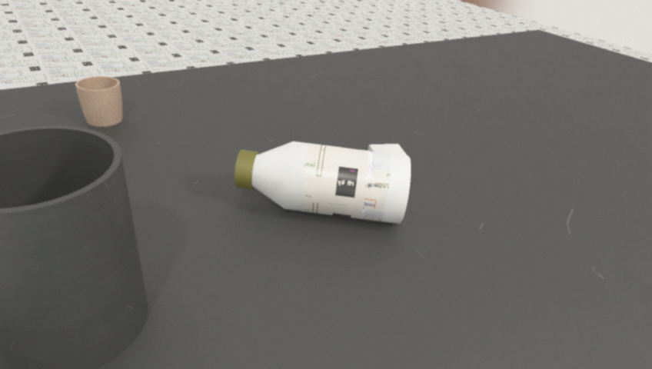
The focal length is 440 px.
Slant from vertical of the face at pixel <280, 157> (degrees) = 53
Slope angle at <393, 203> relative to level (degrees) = 82
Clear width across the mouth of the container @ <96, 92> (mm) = 35
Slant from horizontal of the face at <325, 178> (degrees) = 56
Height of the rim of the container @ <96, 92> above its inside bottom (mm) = 30
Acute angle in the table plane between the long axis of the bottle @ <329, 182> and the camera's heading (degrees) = 89
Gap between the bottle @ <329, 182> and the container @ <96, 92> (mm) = 168
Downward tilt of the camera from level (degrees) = 33
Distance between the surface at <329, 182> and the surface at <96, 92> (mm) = 254
